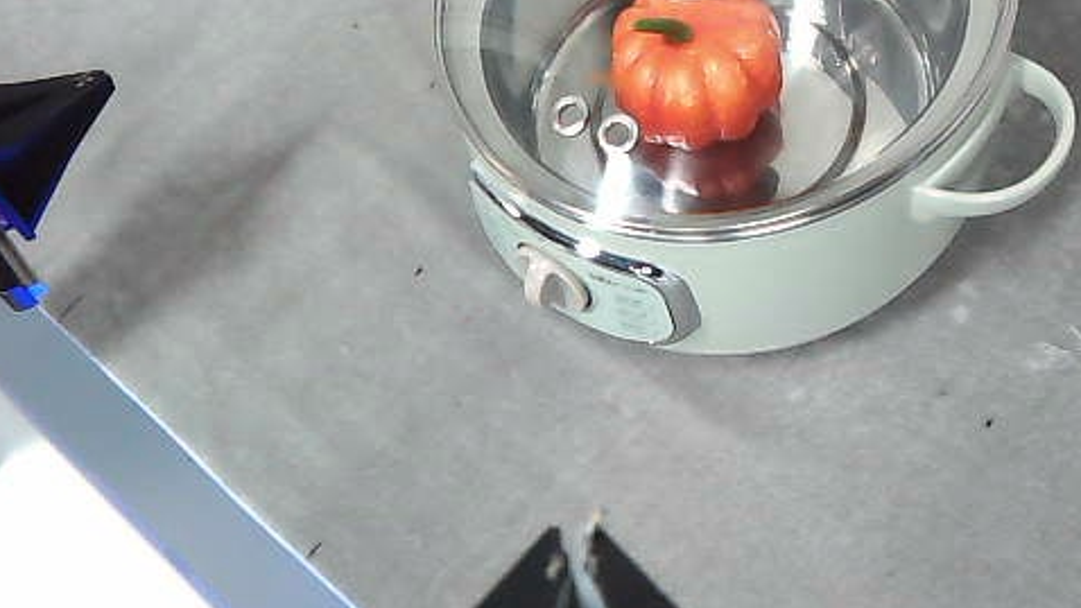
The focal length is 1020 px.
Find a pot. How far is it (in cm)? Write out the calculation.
Location: (783, 281)
Edges: (442, 85), (1064, 85)
Apparent span = 1064 - 442 = 622 px
Real span ≈ 25.0 cm
Depth = focal length × real span / apparent span = 1020 × 25.0 / 622 = 41.0 cm
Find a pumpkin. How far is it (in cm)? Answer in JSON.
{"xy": [693, 68], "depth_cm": 44.8}
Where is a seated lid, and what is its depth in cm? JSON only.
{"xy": [727, 21], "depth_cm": 44.5}
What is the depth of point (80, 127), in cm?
49.3
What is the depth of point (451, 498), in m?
0.509
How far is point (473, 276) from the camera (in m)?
0.555
